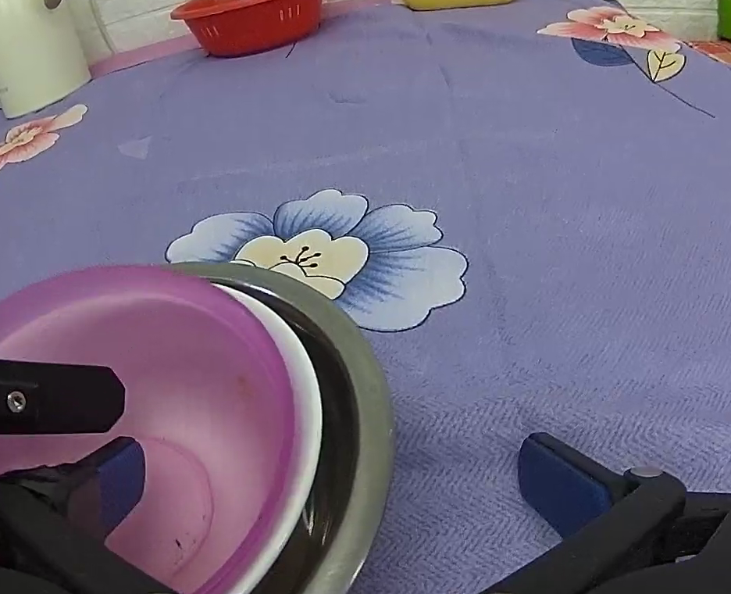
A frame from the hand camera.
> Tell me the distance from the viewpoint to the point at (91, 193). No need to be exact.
Roughly 14 inches
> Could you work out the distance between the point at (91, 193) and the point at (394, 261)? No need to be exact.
Roughly 9 inches
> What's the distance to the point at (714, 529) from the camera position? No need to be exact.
Roughly 3 inches
